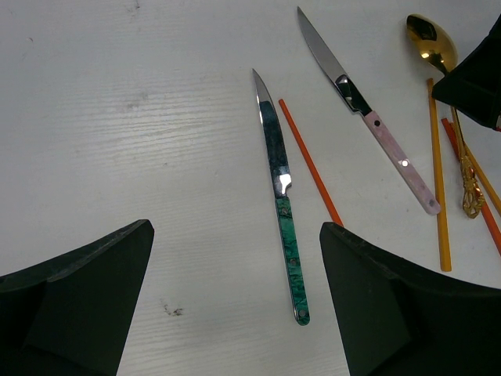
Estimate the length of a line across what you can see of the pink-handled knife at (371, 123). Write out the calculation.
Physical size ~ 22.5 cm
Opposite edges: (298, 23), (438, 213)
Apparent size = sqrt((438 - 298)**2 + (213 - 23)**2) = 236 px
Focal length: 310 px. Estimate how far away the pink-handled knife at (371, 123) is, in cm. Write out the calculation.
Depth = focal length * physical size / apparent size = 310 * 22.5 / 236 = 29.6 cm
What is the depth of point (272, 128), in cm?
27.8
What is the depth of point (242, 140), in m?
0.278
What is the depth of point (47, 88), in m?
0.263
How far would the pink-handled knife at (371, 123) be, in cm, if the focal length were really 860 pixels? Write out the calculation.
Depth = focal length * physical size / apparent size = 860 * 22.5 / 236 = 82.0 cm
